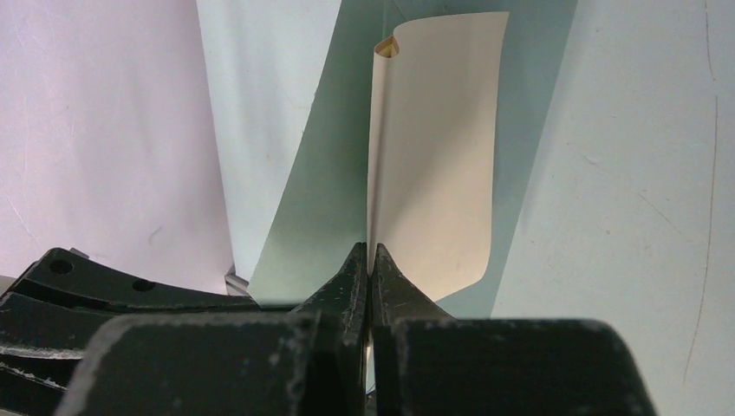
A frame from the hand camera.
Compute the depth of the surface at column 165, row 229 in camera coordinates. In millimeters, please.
669 mm or so.
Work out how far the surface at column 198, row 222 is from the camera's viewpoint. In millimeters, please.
Close to 712 mm.
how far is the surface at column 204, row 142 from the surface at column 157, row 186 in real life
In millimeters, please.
It's about 116 mm.
